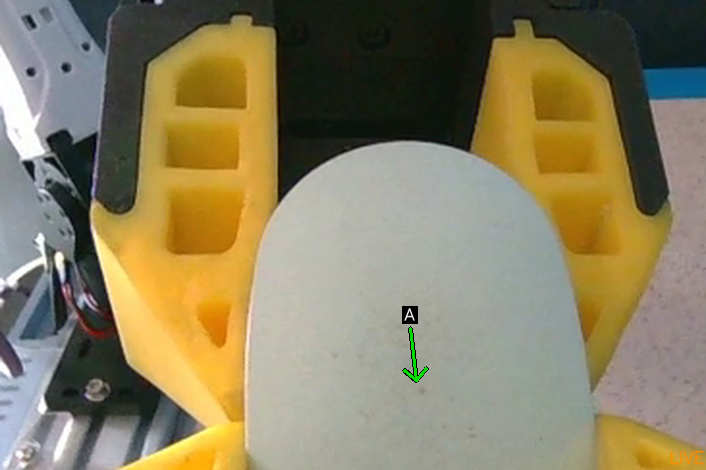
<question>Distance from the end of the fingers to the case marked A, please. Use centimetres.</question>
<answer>1.4</answer>
